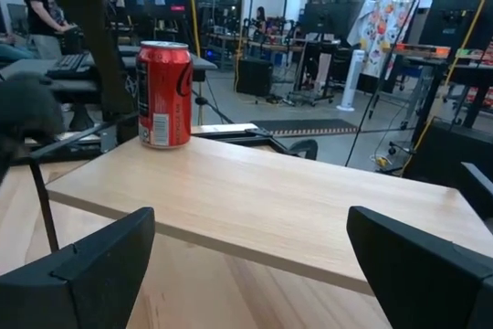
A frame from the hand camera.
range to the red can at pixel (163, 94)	13.4 inches
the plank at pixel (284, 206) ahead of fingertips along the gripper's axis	6.3 inches
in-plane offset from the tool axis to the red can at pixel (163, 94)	3.3 inches left, then 0.5 inches up
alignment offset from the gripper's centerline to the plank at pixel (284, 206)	1.8 inches right, then 3.2 inches down
